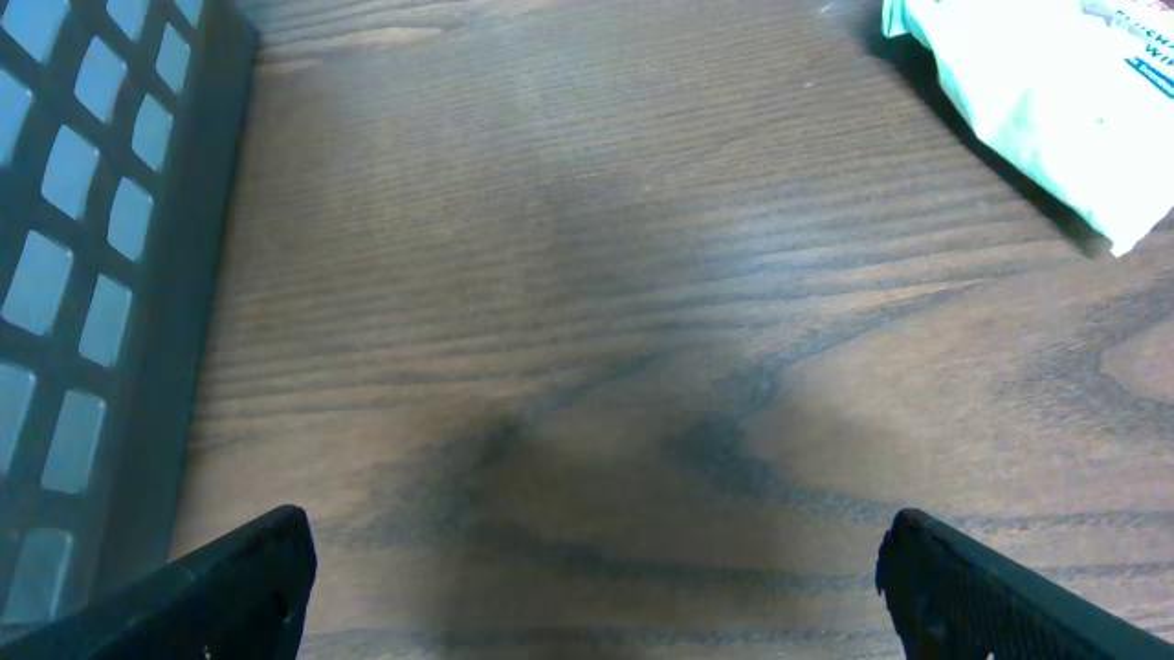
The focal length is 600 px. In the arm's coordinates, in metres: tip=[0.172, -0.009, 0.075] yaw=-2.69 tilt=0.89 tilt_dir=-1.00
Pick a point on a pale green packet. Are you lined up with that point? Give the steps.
Pale green packet: at (1053, 65)
Going straight down, the gripper lands at: (629, 568)
Error right in the picture ≈ 0.135 m
Error up in the picture ≈ 0.141 m
Picture right, in the arm's axes = (cos(yaw), sin(yaw)) = (cos(-2.69), sin(-2.69)) = (-0.900, -0.436)
Picture up, in the arm's axes = (-sin(yaw), cos(yaw)) = (0.436, -0.900)
Move = error right · picture right + error up · picture up = 0.135 · (-0.900, -0.436) + 0.141 · (0.436, -0.900) = (-0.060, -0.186) m
Target = tip + move = (0.172, -0.009) + (-0.060, -0.186) = (0.112, -0.195) m
Length of the move = √((-0.060)² + (-0.186)²) = 0.195 m
Lined up (within 0.02 m)? 0.195 ≥ 0.02, so no
